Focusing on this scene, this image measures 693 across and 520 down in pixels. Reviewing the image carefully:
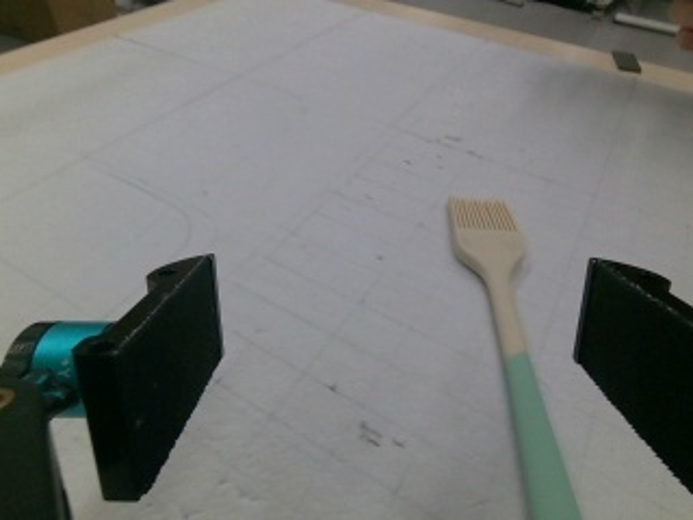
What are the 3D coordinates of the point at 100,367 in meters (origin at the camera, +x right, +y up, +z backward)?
(-0.034, -0.015, -0.065)

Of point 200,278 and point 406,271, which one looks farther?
point 406,271

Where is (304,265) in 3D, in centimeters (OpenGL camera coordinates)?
(-1.9, -0.2, -21.0)

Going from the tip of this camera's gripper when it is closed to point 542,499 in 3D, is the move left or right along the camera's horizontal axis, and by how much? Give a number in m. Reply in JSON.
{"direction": "right", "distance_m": 0.049}

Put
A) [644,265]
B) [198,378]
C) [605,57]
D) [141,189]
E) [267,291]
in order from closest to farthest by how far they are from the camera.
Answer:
[198,378] → [267,291] → [644,265] → [141,189] → [605,57]

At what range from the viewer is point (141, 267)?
205 mm

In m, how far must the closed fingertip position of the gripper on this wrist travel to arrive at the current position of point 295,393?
0.072

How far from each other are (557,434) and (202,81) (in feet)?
1.015

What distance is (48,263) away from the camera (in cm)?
20.5

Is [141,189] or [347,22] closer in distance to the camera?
[141,189]

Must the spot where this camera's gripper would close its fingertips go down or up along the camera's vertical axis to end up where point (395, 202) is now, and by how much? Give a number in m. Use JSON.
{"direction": "up", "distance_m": 0.037}

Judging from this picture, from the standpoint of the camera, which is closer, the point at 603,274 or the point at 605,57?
the point at 603,274

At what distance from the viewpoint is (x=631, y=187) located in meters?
0.268

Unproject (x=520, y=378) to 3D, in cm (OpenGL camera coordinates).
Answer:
(6.5, -4.4, -17.3)

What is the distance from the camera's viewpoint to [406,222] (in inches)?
9.25

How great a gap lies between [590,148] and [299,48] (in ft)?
0.774

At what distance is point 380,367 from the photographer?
0.176 meters

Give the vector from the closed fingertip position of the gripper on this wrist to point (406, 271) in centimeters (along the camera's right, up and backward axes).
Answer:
(1.5, 0.2, -9.7)

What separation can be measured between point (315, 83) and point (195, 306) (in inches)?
11.22

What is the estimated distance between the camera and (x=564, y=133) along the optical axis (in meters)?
0.309

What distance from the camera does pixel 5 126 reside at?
280 mm

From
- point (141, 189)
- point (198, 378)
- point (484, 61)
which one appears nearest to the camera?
point (198, 378)

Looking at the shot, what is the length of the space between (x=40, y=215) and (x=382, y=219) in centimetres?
16.5

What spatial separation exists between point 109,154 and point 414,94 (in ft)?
0.672

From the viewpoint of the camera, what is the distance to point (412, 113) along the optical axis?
315 mm

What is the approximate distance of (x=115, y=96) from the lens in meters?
0.312

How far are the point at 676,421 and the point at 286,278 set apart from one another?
0.154 metres
